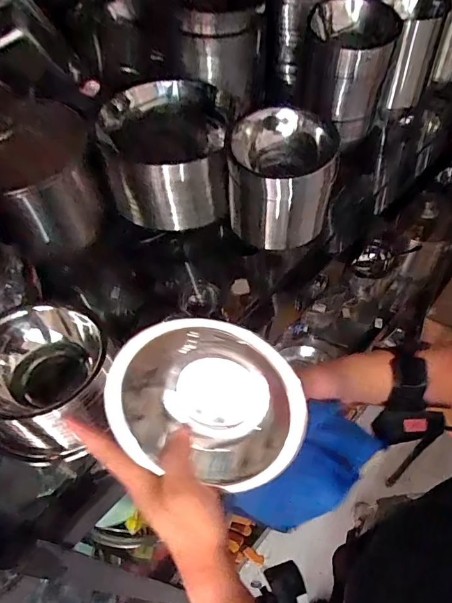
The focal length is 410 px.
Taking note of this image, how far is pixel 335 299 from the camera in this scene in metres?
1.063

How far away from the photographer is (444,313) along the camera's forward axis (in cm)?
155.0

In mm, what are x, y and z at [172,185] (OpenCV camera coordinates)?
(-60, -134, 640)

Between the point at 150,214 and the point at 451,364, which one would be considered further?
the point at 150,214

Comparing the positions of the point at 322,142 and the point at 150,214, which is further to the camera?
the point at 150,214

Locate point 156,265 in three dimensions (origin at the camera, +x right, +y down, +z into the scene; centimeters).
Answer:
(-15.5, -5.7, 112.7)

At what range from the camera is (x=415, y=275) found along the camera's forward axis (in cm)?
116.1

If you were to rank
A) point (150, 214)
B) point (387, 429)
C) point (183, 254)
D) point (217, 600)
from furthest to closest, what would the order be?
point (183, 254) > point (150, 214) > point (387, 429) > point (217, 600)

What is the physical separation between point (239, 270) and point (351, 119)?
448 mm

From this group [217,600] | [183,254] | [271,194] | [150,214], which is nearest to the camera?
[217,600]

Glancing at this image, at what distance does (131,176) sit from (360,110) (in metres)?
0.363

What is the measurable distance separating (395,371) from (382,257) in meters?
0.780

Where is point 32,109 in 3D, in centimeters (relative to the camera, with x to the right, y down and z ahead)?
(-25.0, -23.3, 71.8)

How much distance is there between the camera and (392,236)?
1.168 m

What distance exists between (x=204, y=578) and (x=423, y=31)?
0.802 m

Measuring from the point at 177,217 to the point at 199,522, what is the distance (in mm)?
476

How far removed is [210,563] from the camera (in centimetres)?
27.2

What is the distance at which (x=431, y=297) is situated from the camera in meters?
1.462

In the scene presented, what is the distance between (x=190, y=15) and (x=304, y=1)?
0.700 ft

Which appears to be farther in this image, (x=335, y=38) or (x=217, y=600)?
(x=335, y=38)

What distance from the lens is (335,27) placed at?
2.364ft

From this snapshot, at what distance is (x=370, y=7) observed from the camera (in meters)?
0.693

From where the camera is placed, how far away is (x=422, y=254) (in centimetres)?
111.1
